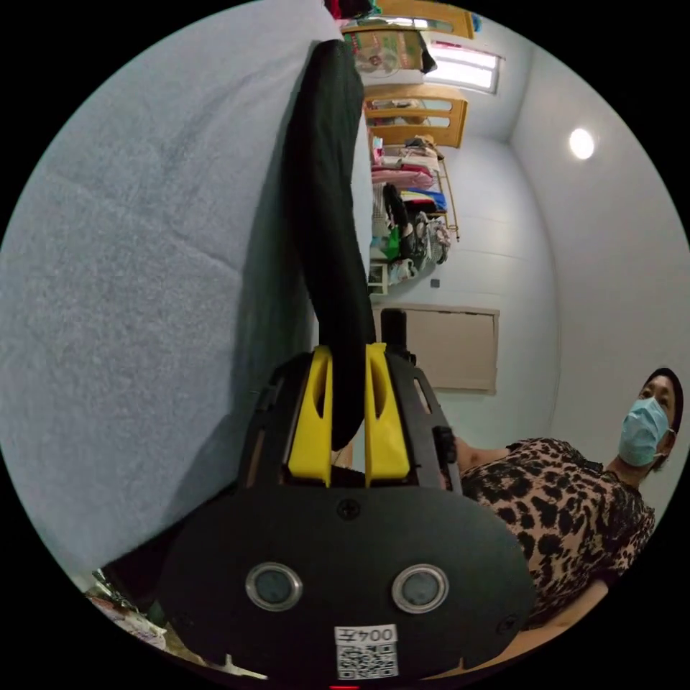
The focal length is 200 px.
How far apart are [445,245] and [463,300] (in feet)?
2.003

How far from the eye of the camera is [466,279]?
186.3 centimetres

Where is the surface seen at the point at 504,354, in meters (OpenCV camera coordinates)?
(1.644, 0.042, 1.780)

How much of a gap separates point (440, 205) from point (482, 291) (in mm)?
984

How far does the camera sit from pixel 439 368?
1909 mm

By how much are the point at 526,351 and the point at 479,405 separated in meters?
0.819

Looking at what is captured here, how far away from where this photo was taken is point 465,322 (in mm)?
1864

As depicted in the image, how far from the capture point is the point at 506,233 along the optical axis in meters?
1.693

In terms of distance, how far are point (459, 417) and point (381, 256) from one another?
5.871 ft

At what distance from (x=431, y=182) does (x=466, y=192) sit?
0.620 meters

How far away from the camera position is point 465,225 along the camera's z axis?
5.944 ft

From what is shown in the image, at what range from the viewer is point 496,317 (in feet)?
5.840

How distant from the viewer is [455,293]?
1901mm

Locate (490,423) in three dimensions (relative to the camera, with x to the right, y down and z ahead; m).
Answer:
(1.542, 0.796, 1.810)

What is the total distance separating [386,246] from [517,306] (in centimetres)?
158.9

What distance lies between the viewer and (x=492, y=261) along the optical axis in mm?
1771

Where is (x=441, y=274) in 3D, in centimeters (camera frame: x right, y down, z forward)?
(97.6, -79.9, 192.6)

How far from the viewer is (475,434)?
1.850m
